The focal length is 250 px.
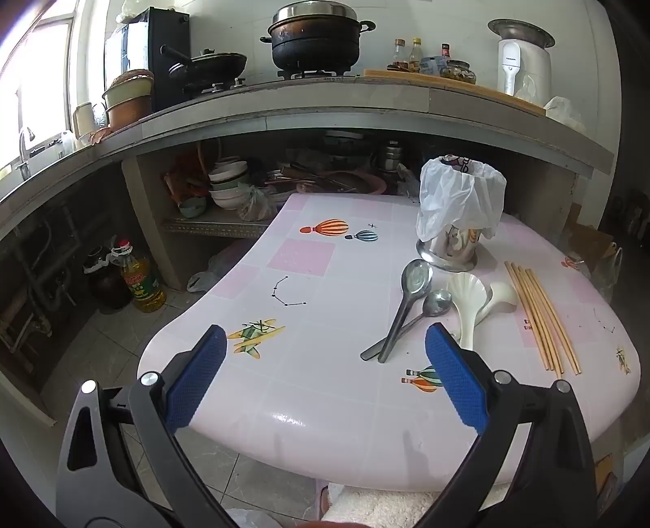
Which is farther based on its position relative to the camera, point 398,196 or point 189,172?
point 189,172

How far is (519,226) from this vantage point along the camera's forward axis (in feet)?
1.690

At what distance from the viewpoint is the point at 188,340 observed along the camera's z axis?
24.4cm

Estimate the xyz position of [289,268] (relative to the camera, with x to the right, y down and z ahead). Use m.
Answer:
(-0.060, 0.016, 0.398)

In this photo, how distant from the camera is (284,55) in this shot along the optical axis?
0.526 meters

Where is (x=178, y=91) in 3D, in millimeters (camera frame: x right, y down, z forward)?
(-537, -602, 632)

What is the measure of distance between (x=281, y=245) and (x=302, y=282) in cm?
11.2

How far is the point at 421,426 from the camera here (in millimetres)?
177

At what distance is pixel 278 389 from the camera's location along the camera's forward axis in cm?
21.2

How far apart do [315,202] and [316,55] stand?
1.406 ft

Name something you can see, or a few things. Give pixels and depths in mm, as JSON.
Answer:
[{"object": "oil bottle", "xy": [140, 280], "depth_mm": 849}, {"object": "metal utensil holder", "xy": [454, 247], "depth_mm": 368}, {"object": "kitchen counter", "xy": [284, 106], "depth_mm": 464}, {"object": "white plastic bag", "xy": [459, 199], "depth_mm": 305}]

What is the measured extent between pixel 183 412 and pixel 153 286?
1116 millimetres

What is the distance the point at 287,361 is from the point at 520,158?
33.60 inches

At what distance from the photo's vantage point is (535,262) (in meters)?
0.387

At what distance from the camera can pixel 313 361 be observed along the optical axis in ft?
0.814

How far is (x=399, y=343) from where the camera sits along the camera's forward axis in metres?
0.272

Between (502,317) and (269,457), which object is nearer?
(269,457)

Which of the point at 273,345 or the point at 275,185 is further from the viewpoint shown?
the point at 275,185
